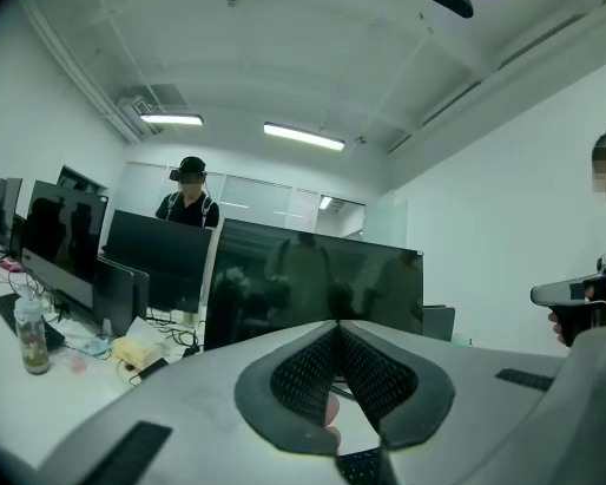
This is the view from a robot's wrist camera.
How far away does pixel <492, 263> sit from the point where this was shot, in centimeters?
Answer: Approximately 95.4 cm.
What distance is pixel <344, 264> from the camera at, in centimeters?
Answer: Approximately 45.7 cm.
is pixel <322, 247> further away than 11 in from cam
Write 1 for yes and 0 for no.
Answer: 1
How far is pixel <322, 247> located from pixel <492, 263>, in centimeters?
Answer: Approximately 154.7 cm.
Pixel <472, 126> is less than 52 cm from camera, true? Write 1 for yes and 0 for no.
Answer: 0
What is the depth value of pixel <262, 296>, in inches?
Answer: Approximately 16.2 in.
